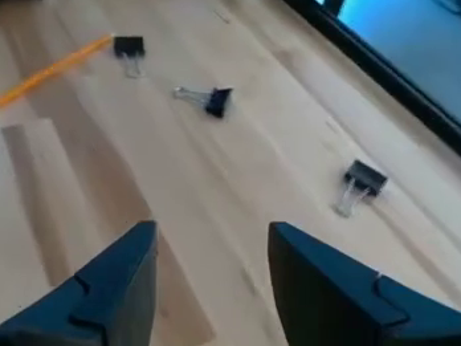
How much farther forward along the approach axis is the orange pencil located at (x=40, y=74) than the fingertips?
327 mm more.
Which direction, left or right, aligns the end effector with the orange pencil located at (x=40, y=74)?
Hmm, left.
